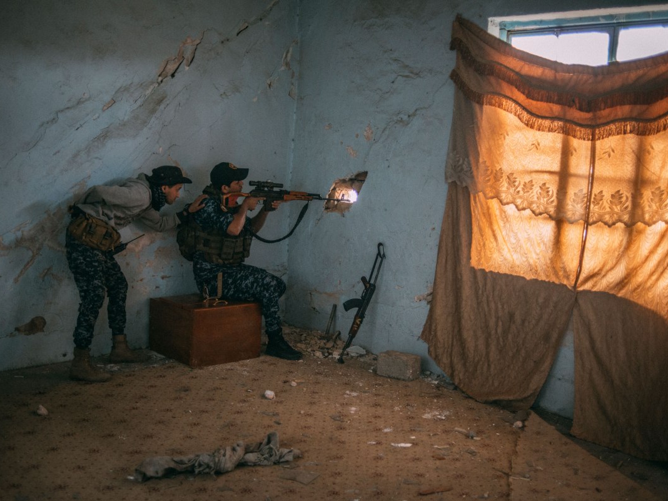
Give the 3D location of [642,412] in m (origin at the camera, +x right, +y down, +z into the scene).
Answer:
(1.80, 0.95, 3.35)

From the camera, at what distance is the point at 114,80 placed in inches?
169

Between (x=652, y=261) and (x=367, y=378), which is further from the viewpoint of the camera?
(x=367, y=378)

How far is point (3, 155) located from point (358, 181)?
264cm

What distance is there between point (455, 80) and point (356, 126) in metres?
1.06

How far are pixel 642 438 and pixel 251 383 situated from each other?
2539 mm

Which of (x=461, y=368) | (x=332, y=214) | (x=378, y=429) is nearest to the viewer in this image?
(x=378, y=429)

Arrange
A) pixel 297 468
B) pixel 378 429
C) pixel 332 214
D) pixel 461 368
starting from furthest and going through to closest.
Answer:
pixel 332 214
pixel 461 368
pixel 378 429
pixel 297 468

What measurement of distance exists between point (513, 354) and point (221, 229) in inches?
93.6

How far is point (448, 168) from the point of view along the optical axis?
424cm

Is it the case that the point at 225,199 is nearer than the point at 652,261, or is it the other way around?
the point at 652,261

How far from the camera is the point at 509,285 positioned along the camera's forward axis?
397 cm

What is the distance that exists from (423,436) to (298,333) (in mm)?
2133

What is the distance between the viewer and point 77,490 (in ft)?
8.87

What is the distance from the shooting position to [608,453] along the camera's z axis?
3.37 m

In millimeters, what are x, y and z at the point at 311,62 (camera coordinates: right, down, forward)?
(-204, -1739, 5377)

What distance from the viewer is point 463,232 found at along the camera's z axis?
164 inches

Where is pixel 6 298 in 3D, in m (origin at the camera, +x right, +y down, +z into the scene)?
(-2.24, 0.33, 4.04)

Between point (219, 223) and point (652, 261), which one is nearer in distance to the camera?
point (652, 261)

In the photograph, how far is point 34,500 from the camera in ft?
8.56

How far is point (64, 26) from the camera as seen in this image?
405cm

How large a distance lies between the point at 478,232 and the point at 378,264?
3.47ft

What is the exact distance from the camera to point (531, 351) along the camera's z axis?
389 centimetres
